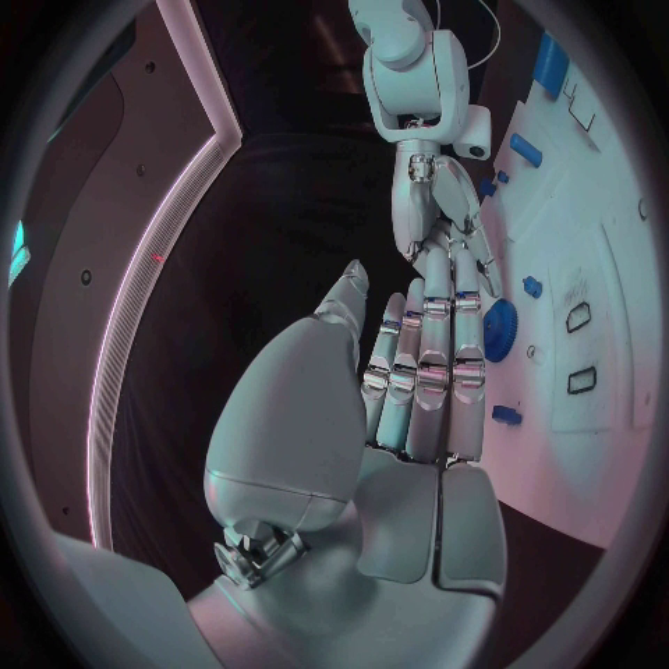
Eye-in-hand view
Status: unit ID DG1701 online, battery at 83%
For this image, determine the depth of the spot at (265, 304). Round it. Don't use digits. Sixty-eight centimetres.
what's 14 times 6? 84
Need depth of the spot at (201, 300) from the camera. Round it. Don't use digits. Seventy-two centimetres.
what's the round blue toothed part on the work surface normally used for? It's a gear, normally used to pass rotation and torque to another meshing part.
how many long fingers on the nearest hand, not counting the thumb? Four
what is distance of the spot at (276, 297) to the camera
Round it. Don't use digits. Sixty-eight centimetres.
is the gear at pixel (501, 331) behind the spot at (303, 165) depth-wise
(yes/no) No.
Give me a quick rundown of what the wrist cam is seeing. A pale robotic hand with jointed fingers and metal knuckles fills the foreground, with a second robotic hand and wrist reaching in from the top. On the right is a white work surface with several blue parts and some black outlined shapes. A lit strip runs down the left side against a dark background.
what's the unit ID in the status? DG1701
